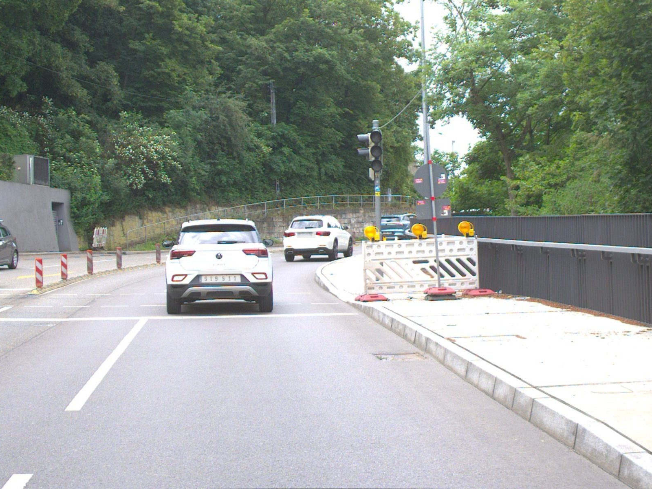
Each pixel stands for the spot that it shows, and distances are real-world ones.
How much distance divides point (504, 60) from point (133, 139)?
28.6 metres

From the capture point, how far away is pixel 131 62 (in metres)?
76.9

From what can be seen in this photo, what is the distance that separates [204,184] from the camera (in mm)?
72401

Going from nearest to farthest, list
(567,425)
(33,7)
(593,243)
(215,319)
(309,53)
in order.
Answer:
1. (567,425)
2. (593,243)
3. (215,319)
4. (33,7)
5. (309,53)

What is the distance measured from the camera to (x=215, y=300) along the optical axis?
72.3ft

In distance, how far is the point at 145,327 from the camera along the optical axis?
20.3 m

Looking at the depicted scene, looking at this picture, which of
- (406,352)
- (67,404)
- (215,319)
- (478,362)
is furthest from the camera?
(215,319)

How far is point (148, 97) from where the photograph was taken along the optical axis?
75323mm

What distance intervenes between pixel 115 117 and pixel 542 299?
50502 mm

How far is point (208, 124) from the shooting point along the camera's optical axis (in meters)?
73.1

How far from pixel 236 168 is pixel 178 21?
8.42 meters

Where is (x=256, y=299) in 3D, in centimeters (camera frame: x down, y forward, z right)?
(87, 2245, -112)

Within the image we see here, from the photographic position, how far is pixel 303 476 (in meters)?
8.50

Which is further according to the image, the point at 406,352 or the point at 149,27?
the point at 149,27

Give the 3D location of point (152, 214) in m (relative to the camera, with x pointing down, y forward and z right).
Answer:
(-1.45, 69.03, -8.58)

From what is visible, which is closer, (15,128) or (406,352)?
(406,352)

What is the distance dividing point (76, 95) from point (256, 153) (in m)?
10.6

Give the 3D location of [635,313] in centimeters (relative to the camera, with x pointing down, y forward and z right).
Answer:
(85, 1737, 386)

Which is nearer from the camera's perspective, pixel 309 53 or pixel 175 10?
pixel 175 10

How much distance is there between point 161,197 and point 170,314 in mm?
47609

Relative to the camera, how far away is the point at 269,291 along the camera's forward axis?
72.7 ft

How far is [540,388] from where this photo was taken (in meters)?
11.2

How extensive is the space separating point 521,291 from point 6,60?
135 feet
